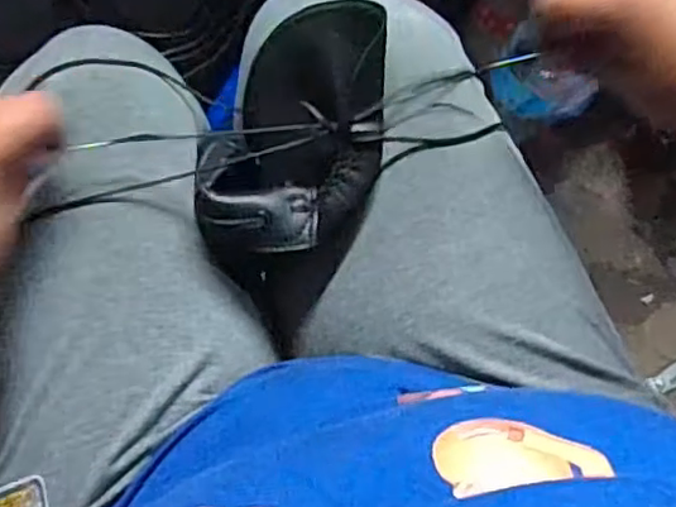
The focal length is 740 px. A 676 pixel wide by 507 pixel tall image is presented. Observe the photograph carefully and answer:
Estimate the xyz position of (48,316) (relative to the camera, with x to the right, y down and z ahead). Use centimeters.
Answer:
(-13.6, 2.9, 34.2)

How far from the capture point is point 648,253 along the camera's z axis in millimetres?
826

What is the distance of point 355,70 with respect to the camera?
0.355 meters

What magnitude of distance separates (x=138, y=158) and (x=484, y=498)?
243mm

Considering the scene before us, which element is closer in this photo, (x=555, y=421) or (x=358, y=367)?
(x=555, y=421)

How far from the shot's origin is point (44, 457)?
0.331 meters

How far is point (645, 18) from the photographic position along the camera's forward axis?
303mm

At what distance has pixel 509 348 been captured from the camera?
0.346 meters

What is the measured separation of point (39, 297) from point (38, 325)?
13 millimetres

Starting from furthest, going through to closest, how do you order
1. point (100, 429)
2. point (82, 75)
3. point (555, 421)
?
point (82, 75)
point (100, 429)
point (555, 421)

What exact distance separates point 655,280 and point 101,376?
66.3 cm

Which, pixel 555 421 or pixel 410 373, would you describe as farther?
pixel 410 373

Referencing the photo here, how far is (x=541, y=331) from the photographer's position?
35.1cm

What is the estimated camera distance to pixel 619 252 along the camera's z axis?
2.697ft

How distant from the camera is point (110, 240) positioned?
1.149 feet

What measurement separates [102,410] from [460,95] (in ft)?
0.779

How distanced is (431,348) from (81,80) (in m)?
0.221

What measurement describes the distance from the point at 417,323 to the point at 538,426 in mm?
113

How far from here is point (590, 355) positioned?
14.11 inches

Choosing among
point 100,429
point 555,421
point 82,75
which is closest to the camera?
point 555,421

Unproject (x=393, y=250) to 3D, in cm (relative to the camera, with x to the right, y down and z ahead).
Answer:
(2.6, -0.2, 36.0)

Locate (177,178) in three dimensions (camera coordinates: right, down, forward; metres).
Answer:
(-0.083, -0.039, 0.379)
